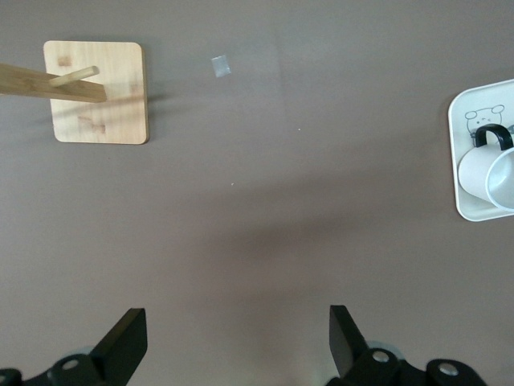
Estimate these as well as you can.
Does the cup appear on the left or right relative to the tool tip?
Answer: Right.
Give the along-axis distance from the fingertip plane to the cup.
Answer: 286 millimeters.
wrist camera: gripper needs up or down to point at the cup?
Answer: Up.
